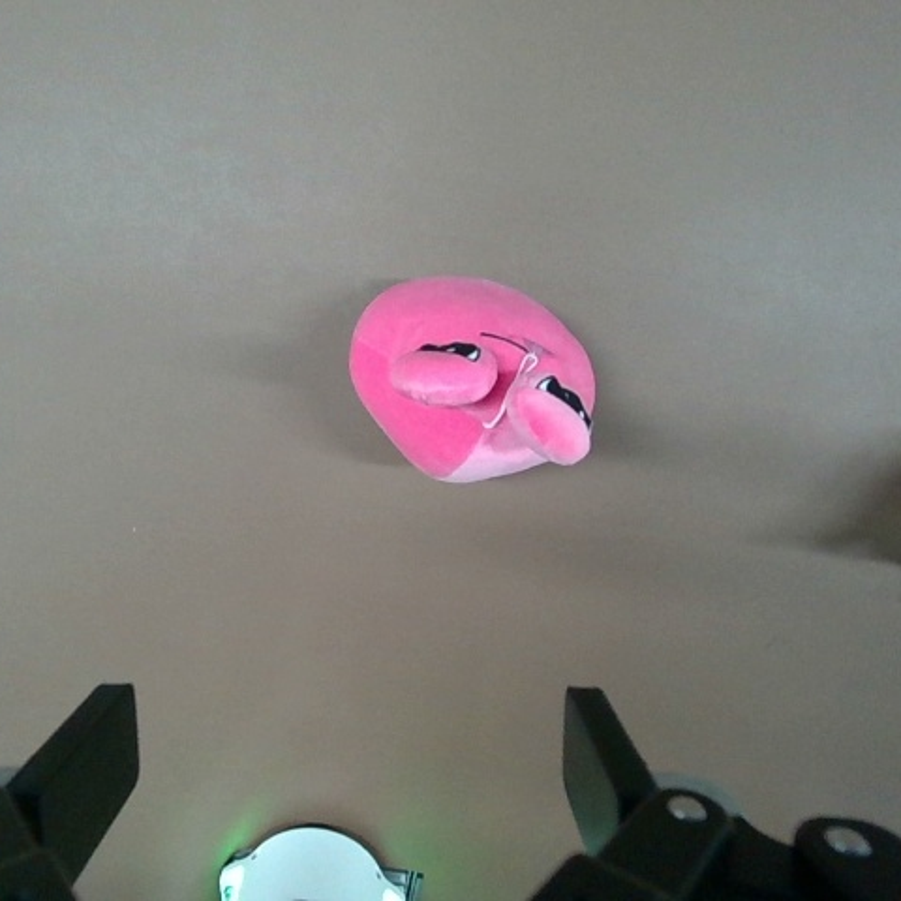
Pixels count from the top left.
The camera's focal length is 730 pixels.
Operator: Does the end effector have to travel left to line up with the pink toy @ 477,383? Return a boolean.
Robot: False
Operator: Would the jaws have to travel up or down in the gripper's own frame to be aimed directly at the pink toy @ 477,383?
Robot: Up
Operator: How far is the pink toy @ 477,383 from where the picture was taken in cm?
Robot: Roughly 40.5 centimetres
